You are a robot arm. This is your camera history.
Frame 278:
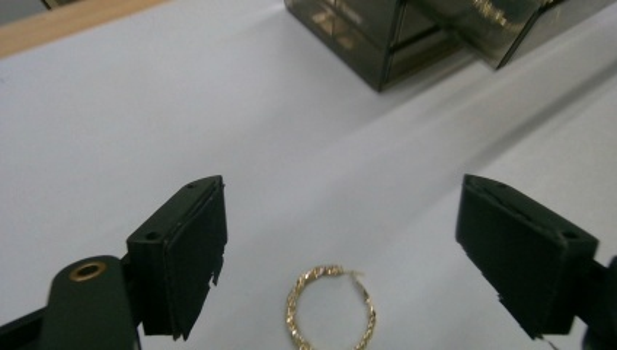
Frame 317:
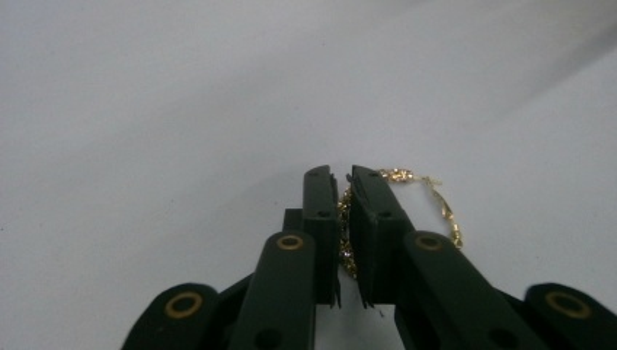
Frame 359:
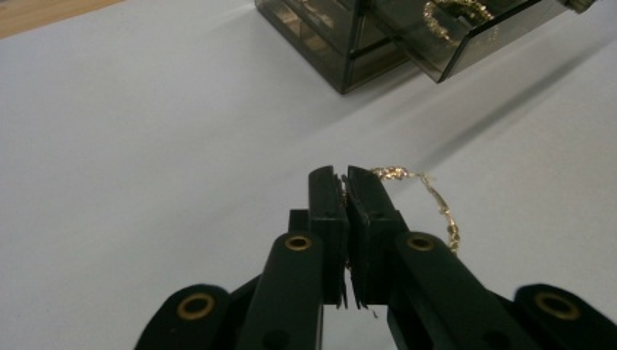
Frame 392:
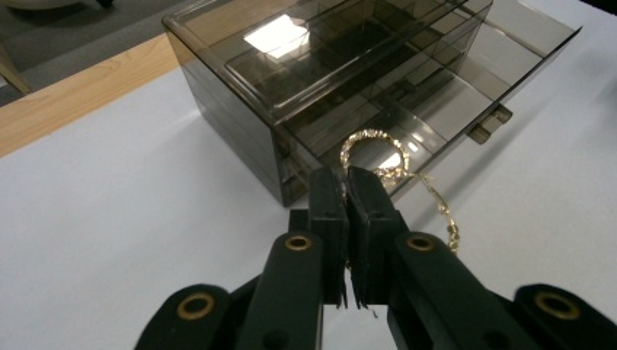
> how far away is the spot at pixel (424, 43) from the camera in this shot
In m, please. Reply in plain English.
Looks like 0.230 metres.
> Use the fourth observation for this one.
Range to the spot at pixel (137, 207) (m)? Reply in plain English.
Roughly 0.260 metres.
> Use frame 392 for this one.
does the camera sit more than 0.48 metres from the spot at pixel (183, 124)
nope
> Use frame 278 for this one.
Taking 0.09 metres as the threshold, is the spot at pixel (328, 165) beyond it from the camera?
yep
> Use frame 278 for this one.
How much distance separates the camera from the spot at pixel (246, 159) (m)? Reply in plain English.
Maybe 0.206 metres.
